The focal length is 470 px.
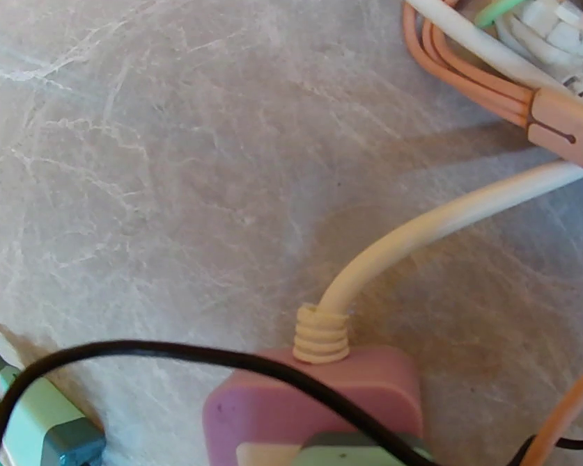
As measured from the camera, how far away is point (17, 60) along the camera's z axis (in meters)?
0.218

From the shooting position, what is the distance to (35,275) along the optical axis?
0.633ft

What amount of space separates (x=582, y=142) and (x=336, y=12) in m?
0.091

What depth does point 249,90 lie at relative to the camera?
0.154 metres

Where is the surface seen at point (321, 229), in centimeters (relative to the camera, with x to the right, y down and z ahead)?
(0.9, -0.1, 14.1)

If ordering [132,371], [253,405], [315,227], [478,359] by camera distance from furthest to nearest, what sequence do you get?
1. [132,371]
2. [315,227]
3. [478,359]
4. [253,405]

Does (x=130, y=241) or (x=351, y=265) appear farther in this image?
(x=130, y=241)

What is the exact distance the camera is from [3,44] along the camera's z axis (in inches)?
9.06

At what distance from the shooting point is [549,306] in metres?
0.114

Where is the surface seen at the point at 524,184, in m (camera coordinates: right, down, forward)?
(0.059, -0.013, 0.108)

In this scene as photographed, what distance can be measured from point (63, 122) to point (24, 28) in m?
0.096

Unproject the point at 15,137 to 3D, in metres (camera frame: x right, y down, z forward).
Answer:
(-0.148, -0.052, 0.209)

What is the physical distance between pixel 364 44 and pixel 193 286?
98mm

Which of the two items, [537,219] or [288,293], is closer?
[537,219]

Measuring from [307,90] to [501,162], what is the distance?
0.065 m

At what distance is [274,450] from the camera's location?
3.84 inches

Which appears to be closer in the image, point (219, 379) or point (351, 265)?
point (351, 265)

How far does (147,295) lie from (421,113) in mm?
113

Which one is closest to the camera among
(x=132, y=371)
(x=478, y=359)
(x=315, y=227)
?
(x=478, y=359)

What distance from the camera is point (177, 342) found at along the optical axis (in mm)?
158

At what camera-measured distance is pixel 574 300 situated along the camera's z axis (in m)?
0.111

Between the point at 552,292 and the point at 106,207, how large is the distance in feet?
0.527

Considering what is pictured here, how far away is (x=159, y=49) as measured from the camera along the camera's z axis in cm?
17.2
